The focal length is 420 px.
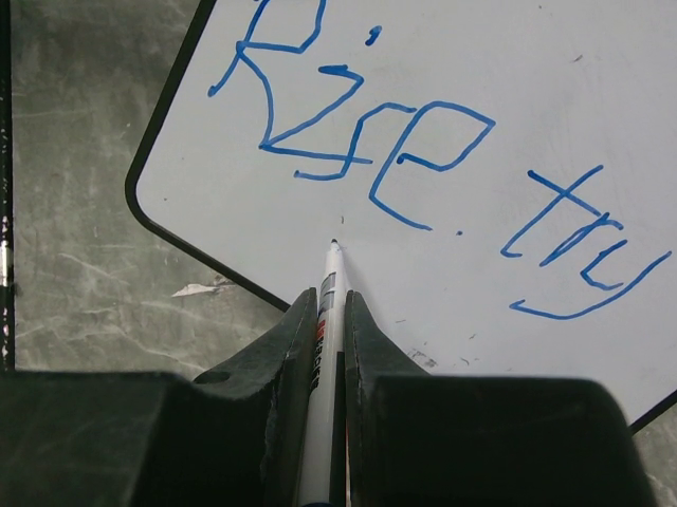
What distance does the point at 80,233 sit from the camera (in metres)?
0.273

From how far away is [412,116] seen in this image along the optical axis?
17.7 centimetres

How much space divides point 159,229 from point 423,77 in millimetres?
150

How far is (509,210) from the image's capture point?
0.186 m

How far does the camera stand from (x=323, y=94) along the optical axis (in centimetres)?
17.9

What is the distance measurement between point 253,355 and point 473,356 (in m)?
0.158

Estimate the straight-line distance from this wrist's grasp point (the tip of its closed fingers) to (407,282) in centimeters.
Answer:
6.8

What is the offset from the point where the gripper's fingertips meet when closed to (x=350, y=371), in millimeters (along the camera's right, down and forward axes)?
(6, 5, -67)

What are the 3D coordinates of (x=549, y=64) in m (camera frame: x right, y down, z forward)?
(0.080, -0.073, 0.161)

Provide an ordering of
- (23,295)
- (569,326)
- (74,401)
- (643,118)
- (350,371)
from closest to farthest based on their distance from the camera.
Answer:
1. (74,401)
2. (350,371)
3. (643,118)
4. (569,326)
5. (23,295)

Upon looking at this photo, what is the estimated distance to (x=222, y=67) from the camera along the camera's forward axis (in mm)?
180

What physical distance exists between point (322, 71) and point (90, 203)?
19.6 centimetres

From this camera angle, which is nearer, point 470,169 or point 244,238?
point 470,169

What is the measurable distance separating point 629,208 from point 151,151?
0.220 metres

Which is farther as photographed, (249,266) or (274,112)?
(249,266)

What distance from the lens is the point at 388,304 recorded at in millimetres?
213

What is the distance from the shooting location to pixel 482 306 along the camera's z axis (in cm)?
20.6

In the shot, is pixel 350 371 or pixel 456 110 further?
pixel 456 110

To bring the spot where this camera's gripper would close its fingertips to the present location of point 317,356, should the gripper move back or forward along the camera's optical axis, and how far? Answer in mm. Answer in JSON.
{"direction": "back", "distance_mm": 37}

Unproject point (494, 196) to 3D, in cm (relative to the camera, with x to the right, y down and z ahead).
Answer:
(6.6, -2.4, 18.5)

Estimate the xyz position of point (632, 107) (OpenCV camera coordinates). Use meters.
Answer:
(0.113, -0.057, 0.163)

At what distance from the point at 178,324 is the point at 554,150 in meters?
0.231

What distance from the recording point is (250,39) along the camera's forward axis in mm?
174

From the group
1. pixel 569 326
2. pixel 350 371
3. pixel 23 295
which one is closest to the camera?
pixel 350 371

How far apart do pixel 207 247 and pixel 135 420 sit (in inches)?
7.60

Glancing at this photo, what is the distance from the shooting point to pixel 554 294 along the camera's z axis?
19.8 cm

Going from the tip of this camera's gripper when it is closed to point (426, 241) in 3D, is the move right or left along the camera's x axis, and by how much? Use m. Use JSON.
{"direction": "right", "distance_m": 0.044}
